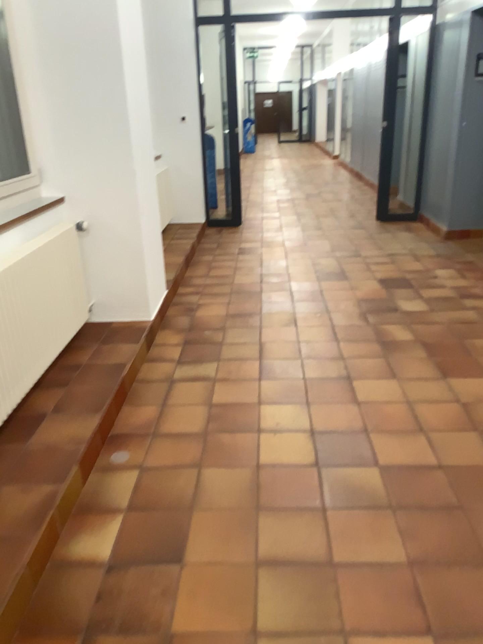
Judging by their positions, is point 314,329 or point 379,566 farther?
point 314,329

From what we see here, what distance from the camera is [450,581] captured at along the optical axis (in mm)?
1663

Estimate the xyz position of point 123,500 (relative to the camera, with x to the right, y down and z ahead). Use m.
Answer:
(-0.45, 0.72, 2.06)

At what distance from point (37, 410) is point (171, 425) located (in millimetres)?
621

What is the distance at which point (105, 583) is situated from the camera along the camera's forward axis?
1698 millimetres

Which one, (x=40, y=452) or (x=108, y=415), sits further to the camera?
(x=108, y=415)

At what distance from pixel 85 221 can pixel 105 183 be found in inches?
11.0

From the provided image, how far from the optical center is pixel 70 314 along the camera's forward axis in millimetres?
3080

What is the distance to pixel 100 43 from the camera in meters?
2.95

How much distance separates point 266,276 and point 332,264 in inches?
26.7

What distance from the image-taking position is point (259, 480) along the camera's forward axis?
2145 mm

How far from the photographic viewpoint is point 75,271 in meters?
3.21

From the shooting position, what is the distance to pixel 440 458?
2244 millimetres

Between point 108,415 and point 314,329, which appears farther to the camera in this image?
point 314,329

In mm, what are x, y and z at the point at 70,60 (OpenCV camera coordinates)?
(-953, -1428, 2982)

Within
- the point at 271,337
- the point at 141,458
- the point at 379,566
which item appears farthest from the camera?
the point at 271,337

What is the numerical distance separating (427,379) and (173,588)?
1789 mm

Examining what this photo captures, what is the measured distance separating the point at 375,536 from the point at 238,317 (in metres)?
2.16

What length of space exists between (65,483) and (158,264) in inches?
74.0

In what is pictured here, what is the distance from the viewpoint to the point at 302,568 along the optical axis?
1729mm

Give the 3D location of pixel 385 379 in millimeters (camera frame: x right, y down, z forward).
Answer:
(785, 353, 2891)

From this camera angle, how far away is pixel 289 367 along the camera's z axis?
121 inches

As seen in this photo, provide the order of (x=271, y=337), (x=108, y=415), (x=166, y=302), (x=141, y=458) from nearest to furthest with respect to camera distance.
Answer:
(x=141, y=458), (x=108, y=415), (x=271, y=337), (x=166, y=302)
